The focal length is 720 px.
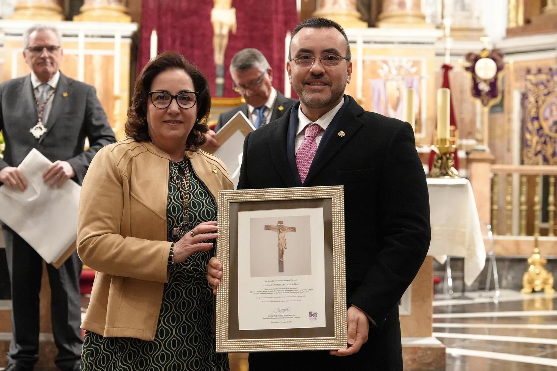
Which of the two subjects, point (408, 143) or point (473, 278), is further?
point (473, 278)

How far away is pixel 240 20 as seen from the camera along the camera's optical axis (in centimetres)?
1192

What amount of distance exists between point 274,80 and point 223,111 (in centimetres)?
109

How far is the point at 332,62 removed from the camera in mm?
2023

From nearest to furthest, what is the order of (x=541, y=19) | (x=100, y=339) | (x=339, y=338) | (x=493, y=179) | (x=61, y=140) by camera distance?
(x=339, y=338)
(x=100, y=339)
(x=61, y=140)
(x=493, y=179)
(x=541, y=19)

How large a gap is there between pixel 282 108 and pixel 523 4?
988 centimetres

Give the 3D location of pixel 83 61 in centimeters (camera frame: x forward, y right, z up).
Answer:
(1024, -276, 177)

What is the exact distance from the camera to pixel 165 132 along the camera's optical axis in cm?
221

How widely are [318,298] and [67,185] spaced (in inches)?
97.1

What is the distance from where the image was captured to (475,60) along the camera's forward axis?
11399 millimetres

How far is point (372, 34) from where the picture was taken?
11495 millimetres

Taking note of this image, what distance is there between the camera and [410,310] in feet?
15.5

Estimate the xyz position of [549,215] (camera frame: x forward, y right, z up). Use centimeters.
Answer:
(993, 369, -40)

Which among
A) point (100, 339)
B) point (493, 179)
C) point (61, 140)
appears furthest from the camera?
point (493, 179)

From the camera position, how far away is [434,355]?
15.2 ft

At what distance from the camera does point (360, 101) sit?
29.6 ft

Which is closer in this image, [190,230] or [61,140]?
[190,230]

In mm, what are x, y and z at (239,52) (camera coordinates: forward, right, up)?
(3983, -213, 729)

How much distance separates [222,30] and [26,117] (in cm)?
776

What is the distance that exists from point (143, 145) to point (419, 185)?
855 millimetres

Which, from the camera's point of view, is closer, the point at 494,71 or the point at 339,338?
the point at 339,338

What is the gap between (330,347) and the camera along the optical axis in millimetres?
1820

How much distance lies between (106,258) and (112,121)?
8.91 meters
